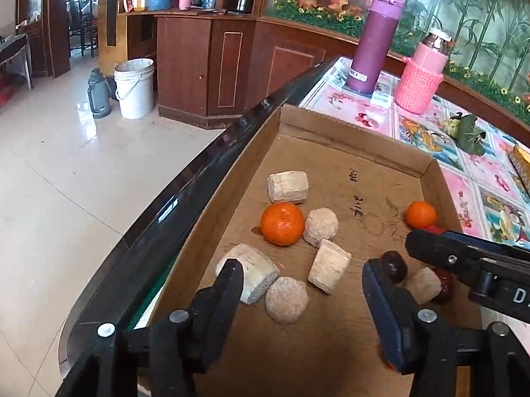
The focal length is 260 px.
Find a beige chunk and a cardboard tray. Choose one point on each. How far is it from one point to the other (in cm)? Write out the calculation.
Beige chunk: at (331, 259), depth ≈ 16.6 cm
Cardboard tray: at (312, 382), depth ≈ 13.1 cm
Gap in the image plane ≈ 7.4 cm
Depth gap = 16.6 - 13.1 = 3.5 cm
Distance = sqrt(gap in the image plane^2 + depth gap^2) = sqrt(7.4^2 + 3.5^2) = 8.2 cm
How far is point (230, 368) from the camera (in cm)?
12.7
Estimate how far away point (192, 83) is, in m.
1.36
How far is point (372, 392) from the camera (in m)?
0.13
